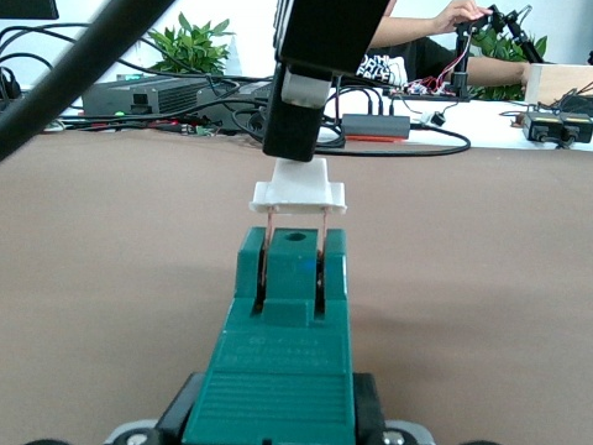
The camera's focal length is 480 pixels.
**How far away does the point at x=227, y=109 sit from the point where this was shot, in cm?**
67.6 centimeters.

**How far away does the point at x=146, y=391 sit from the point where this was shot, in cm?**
17.9 centimeters.

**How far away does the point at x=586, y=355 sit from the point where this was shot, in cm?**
19.6 centimeters.

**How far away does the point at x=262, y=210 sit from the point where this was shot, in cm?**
20.9 centimeters.

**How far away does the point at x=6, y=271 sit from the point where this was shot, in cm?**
27.2 centimeters.

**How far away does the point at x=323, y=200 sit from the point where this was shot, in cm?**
20.5 centimeters.

